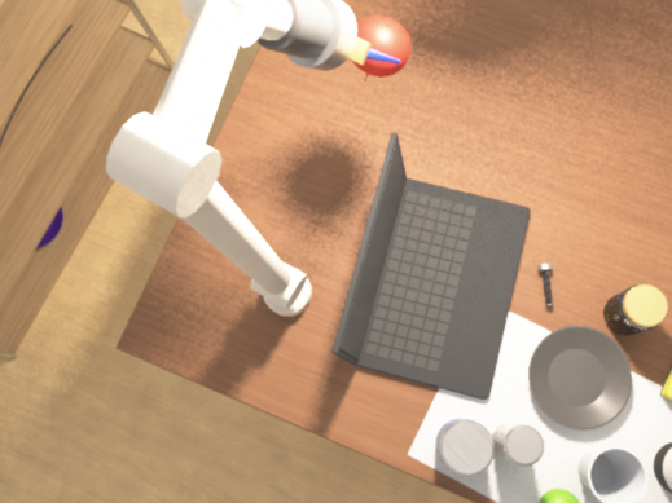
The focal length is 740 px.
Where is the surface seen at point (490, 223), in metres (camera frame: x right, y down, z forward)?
(0.242, -0.045, 1.142)

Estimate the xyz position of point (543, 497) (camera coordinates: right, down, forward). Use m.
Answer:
(0.292, 0.346, 1.034)

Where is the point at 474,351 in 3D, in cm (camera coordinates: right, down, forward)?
(20.9, 15.0, 110.3)

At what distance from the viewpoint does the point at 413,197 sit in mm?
1159

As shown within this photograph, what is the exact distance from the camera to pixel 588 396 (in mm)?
1084

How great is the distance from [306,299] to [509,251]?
12.67 inches

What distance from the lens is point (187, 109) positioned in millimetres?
548

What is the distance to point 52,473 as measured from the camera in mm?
1754

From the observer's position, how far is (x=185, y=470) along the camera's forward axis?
1.73 m

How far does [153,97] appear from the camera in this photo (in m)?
1.92

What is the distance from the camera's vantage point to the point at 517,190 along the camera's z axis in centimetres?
116.2

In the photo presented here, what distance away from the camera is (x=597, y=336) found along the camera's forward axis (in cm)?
108.6

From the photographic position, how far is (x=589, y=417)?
3.506 feet

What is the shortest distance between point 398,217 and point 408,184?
58 millimetres
